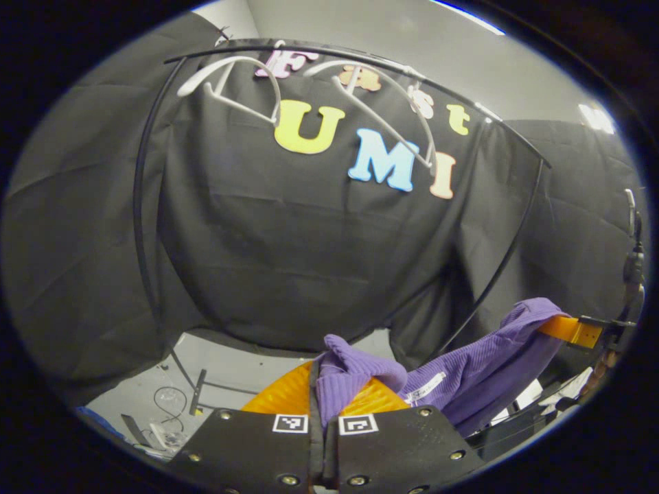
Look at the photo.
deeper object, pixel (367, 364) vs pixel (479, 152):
Pixel (479, 152).
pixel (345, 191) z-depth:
40.2 inches.
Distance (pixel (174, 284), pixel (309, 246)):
28.0 inches.
